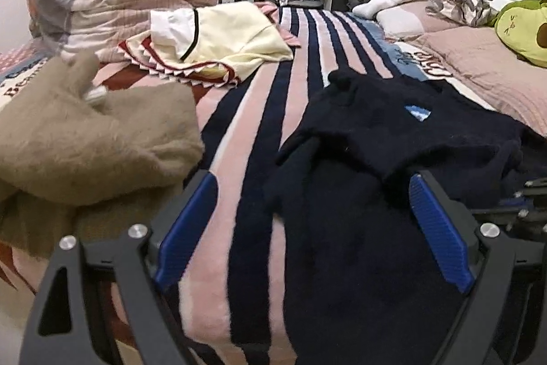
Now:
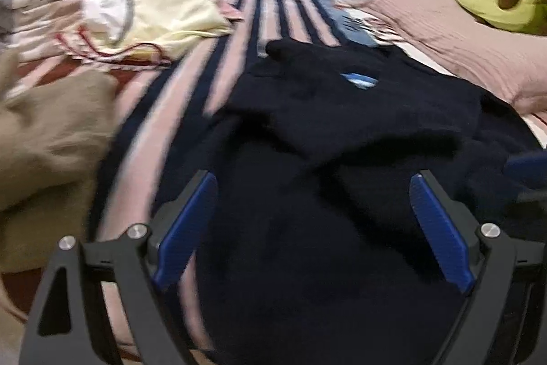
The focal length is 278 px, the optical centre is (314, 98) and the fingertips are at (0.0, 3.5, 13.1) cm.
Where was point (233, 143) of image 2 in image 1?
[313, 162]
